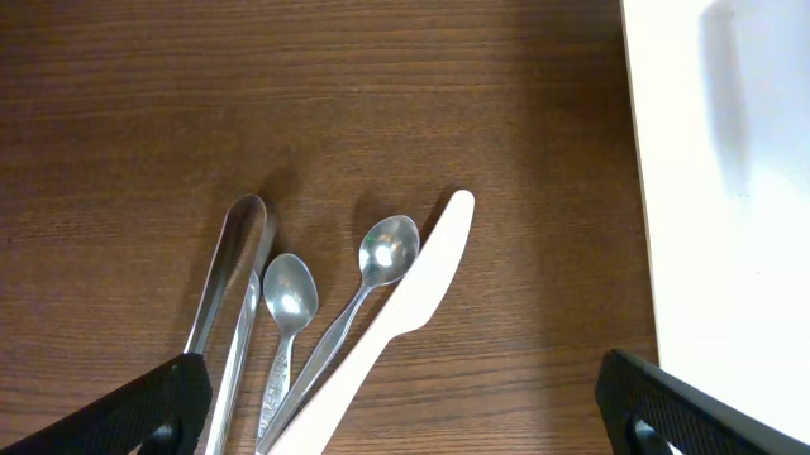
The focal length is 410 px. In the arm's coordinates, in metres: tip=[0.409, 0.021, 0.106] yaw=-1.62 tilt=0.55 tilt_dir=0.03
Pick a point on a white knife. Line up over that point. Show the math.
White knife: at (418, 285)
Spot straight below the gripper: (413, 316)
Gap right in the picture ≈ 0.002 m
Gap up in the picture ≈ 0.016 m
Picture right, in the arm's axes = (cos(yaw), sin(yaw)) = (cos(-1.62), sin(-1.62)) = (-0.049, -0.999)
Picture up, in the arm's axes = (-sin(yaw), cos(yaw)) = (0.999, -0.049)
Move = gap right × picture right + gap up × picture up = 0.002 × (-0.049, -0.999) + 0.016 × (0.999, -0.049) = (0.016, -0.003) m
Goal = tip + move = (0.409, 0.021) + (0.016, -0.003) = (0.425, 0.018) m
Length of the move = √(0.016² + (-0.003)²) = 0.016 m
Lined up before the move (within 0.02 m)? 0.016 < 0.02, so yes
